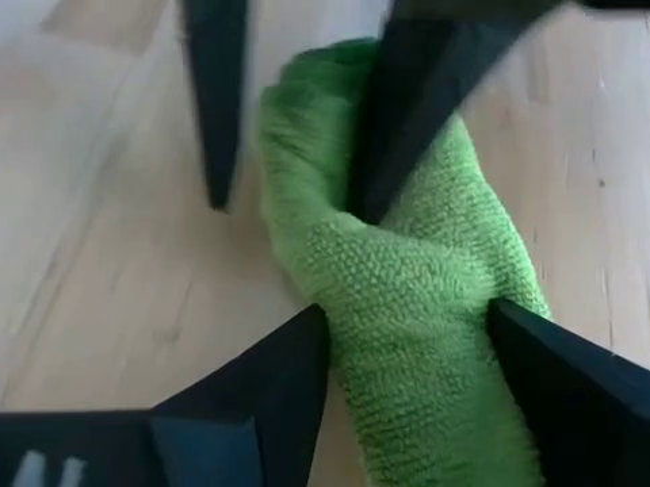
For my depth test, please say which of the surface at (465, 387) and the surface at (73, 140) is the farther object.
surface at (73, 140)

Camera-to-surface at (572, 233) range? In millimeters, please. Leave out the unit.
119

Assess if the surface at (470, 188) is at a larger distance from the camera than the surface at (573, 76).
Nope

